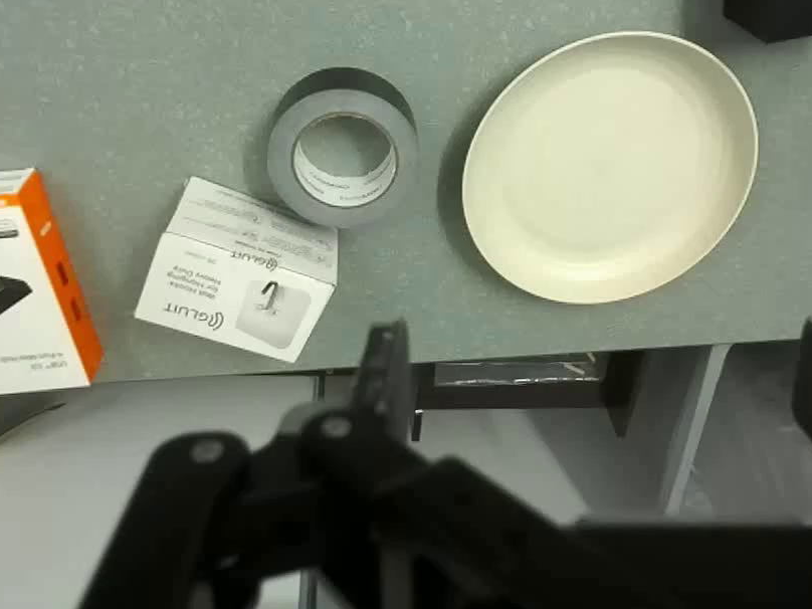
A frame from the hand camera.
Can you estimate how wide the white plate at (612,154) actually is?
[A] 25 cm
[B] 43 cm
[A] 25 cm
